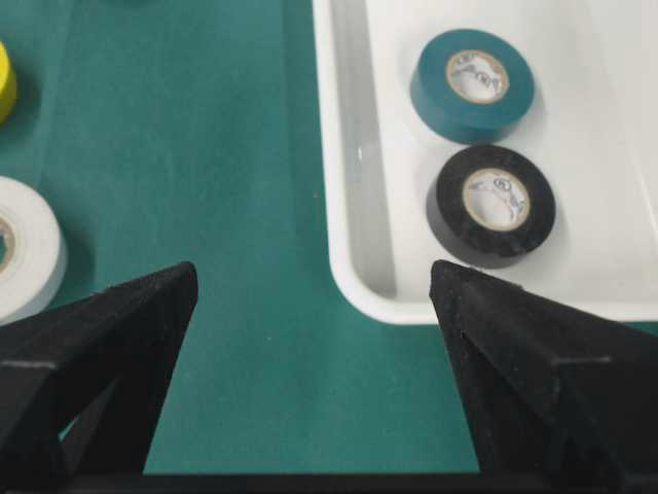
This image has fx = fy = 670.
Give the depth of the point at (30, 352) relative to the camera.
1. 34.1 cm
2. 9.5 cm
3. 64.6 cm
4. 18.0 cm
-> 2. 9.5 cm
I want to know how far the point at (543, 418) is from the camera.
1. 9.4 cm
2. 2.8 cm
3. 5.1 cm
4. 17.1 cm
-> 1. 9.4 cm
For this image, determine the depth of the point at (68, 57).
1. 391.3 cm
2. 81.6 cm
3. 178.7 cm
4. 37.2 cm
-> 4. 37.2 cm
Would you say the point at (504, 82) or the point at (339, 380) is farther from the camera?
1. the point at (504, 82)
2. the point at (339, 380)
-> 1. the point at (504, 82)
